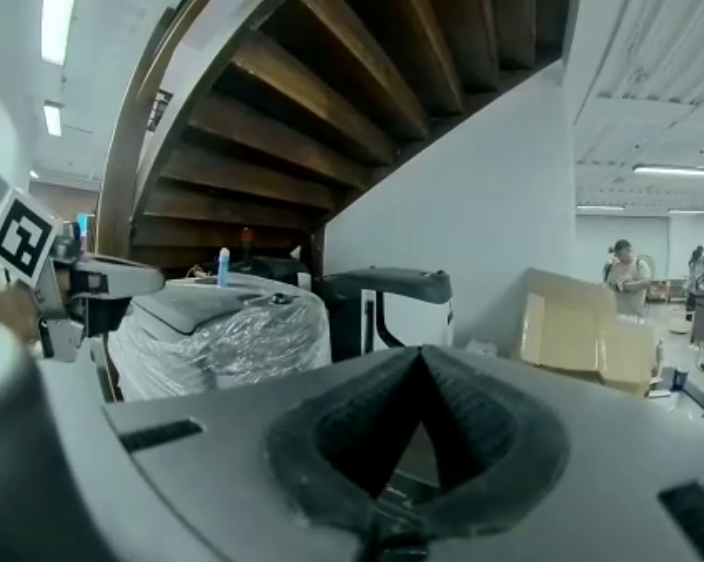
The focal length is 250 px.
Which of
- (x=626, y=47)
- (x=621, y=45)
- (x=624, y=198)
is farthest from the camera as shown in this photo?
(x=624, y=198)

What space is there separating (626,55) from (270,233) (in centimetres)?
283.3

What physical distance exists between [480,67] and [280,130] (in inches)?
42.43

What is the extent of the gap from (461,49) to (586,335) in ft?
4.536

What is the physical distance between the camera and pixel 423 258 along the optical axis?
156.6 centimetres

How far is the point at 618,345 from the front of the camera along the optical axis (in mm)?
589

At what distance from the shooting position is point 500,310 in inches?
53.55

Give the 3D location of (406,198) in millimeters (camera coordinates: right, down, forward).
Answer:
(345, -534, 1544)

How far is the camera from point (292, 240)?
2057 millimetres

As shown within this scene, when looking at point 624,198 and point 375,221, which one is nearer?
point 375,221

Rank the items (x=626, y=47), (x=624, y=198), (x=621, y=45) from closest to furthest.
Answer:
(x=621, y=45), (x=626, y=47), (x=624, y=198)

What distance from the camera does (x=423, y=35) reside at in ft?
2.105

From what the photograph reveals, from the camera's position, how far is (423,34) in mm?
634

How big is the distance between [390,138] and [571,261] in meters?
1.365

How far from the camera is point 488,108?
1124mm

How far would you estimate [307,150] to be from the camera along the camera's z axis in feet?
3.874

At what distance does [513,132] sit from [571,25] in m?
0.696

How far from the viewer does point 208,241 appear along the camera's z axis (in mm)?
1541

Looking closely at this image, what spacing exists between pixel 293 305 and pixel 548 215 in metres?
1.405

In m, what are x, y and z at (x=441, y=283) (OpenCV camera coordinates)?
(0.437, 0.022, 1.191)

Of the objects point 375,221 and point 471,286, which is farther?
point 375,221

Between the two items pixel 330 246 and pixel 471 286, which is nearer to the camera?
pixel 471 286

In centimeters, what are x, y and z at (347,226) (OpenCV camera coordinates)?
(-4.5, -39.4, 185.0)
